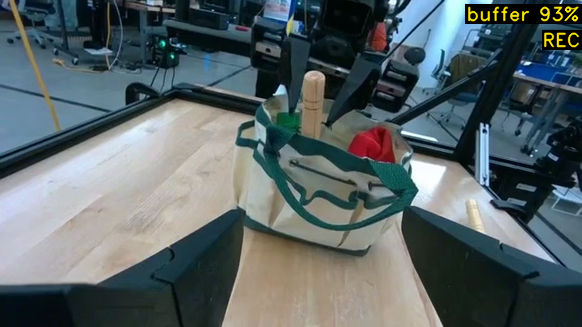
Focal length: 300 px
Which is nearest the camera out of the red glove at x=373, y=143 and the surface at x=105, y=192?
The nearer one is the red glove at x=373, y=143.

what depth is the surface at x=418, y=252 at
Maybe 9.5 cm.

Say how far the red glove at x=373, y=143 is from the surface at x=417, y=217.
About 20.8 cm.

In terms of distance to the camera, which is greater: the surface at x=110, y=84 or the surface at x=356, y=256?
the surface at x=110, y=84

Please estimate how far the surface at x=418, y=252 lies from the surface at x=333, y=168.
16.0 cm

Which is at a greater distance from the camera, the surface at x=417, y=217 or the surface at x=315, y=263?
It's the surface at x=315, y=263.

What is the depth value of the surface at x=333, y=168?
It's roughly 25.2 cm from the lens.

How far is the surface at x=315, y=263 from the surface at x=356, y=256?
Just about 5.6 cm.

